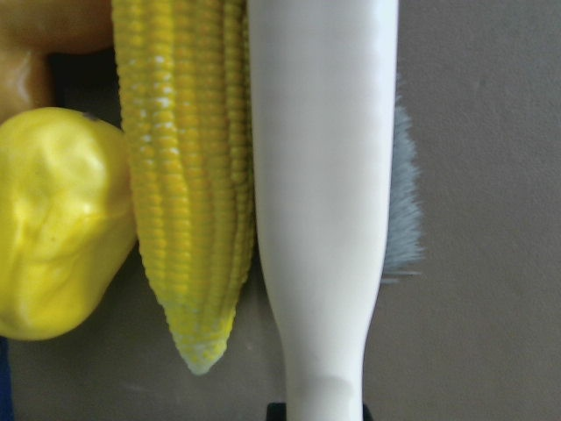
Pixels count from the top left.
**Question:** Please report the distance between the lens and the spot at (499, 83). Report lengths in mm.
**Answer:** 151

**Question:** How far back from the lens is the spot at (54, 388) (mm)?
**Answer:** 201

**Question:** Is the spot at (387, 372) in excess of 100 mm from the lens?
**Answer:** yes

**Question:** depth check: the spot at (89, 19) vs the spot at (233, 336), which is farther
**Answer:** spot at (233, 336)

**Question:** Now determine: the spot at (317, 300) or the spot at (467, 17), which is farther from the camera?
**Answer:** spot at (467, 17)

**Question:** how far the spot at (89, 19) from the spot at (54, 388)
Report lengths in mm.
**Answer:** 172

**Question:** what's the real distance the spot at (467, 17) to the spot at (317, 300)
Report lengths in mm.
**Answer:** 124

